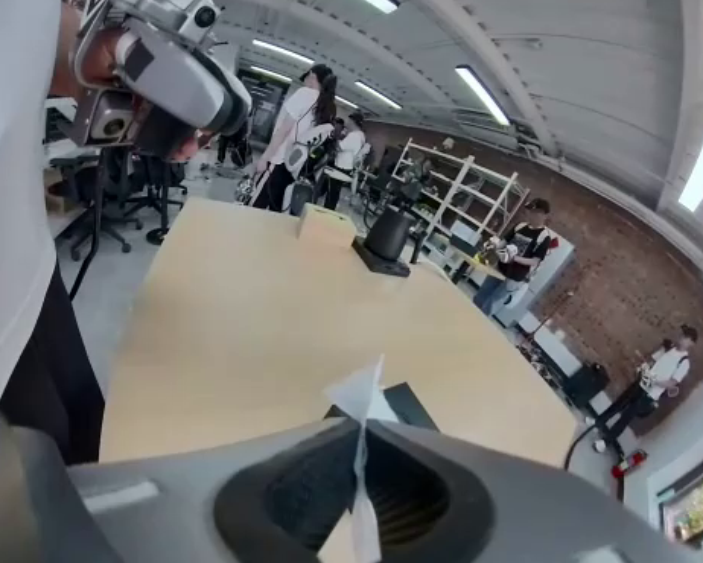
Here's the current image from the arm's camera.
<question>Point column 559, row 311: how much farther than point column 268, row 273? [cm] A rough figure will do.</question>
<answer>211 centimetres.</answer>
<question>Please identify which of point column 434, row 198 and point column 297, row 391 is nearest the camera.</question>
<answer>Point column 297, row 391.</answer>
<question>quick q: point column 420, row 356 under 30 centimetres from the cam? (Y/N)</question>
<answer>N.</answer>
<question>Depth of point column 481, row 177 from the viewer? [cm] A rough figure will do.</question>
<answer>363 centimetres.</answer>
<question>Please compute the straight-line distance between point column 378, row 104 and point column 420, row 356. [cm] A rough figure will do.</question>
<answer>643 centimetres.</answer>
